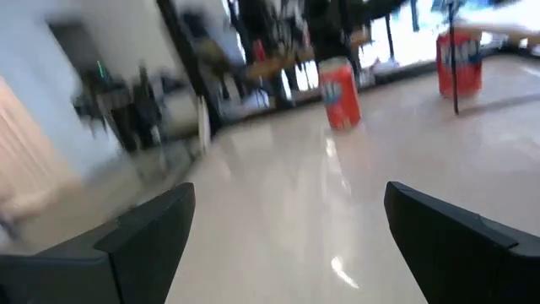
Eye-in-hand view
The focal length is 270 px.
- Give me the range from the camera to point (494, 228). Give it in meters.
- 0.068m
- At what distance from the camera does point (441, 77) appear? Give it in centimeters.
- 53.3cm
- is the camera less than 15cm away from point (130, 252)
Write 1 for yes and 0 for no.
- 1
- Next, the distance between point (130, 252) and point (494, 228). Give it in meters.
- 0.090m
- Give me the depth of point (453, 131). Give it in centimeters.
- 43.2cm
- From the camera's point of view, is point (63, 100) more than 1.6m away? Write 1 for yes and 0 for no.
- 1
